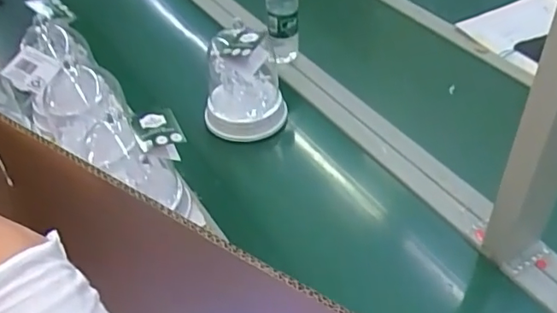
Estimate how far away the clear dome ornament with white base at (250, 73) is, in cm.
105.1
